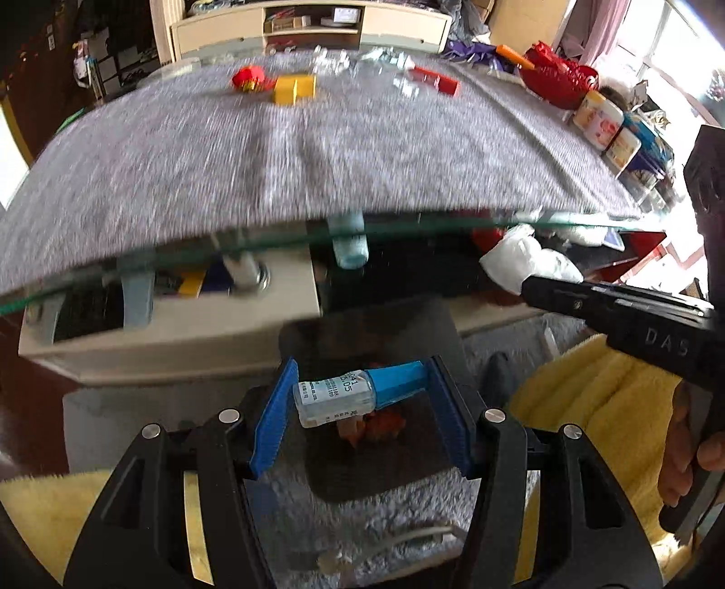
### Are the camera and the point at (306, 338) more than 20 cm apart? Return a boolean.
True

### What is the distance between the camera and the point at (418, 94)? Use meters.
The point at (418, 94) sits about 0.267 m away.

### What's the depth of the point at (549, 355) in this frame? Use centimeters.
About 55.6 cm.

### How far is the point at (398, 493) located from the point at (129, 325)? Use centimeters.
Around 48.7 cm.

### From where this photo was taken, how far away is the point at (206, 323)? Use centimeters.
Somewhere near 27.7 cm.

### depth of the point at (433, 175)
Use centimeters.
The point at (433, 175) sits about 18.6 cm away.

